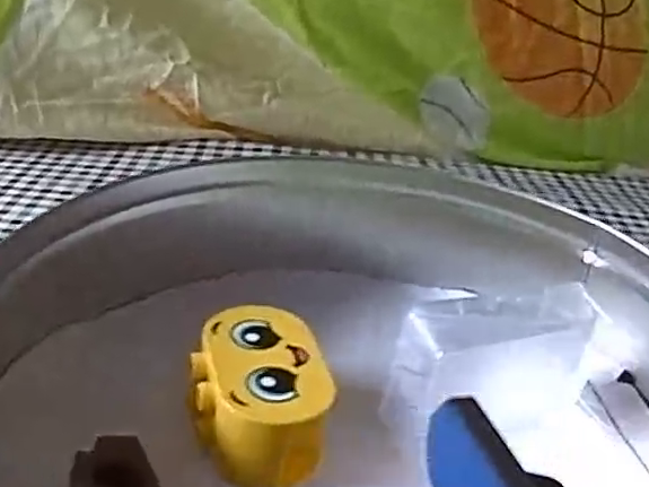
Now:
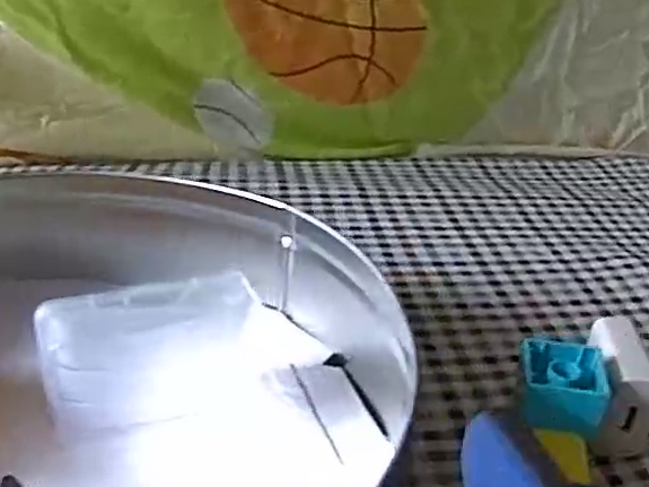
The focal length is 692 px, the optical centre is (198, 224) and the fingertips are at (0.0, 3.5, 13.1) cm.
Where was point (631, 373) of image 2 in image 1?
out of view
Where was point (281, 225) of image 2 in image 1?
[584, 239]
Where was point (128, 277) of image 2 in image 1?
[411, 276]
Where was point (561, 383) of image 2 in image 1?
out of view
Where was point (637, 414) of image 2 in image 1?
out of view
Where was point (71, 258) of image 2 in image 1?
[351, 251]
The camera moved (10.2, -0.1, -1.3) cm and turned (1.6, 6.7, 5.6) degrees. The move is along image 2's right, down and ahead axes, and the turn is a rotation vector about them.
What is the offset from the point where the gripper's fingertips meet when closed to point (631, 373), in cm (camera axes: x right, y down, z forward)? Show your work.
Same point in image 1: out of view, so can't triangulate
Depth by eye ≈ 21.8 cm
Right of the camera ≈ 16.2 cm
Down from the camera ≈ 5.6 cm
From the fingertips = (right, down, depth) - fingertips = (16.2, 5.6, 21.8) - (0.0, 3.5, 13.1) = (16.2, 2.1, 8.7) cm
Between the fingers? no
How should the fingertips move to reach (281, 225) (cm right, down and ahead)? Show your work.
Same point in image 1: (584, 239)
Lens distortion: too large to triangulate
Depth by eye ≈ 29.6 cm
Right of the camera = (x - centre x) · depth / focal length = (281 - 198) · 29.6 / 692 = 3.6 cm
Down from the camera = (y - centre y) · depth / focal length = (225 - 224) · 29.6 / 692 = 0.0 cm
From the fingertips = (right, down, depth) - fingertips = (3.6, 0.0, 29.6) - (0.0, 3.5, 13.1) = (3.6, -3.5, 16.5) cm
Between the fingers? no
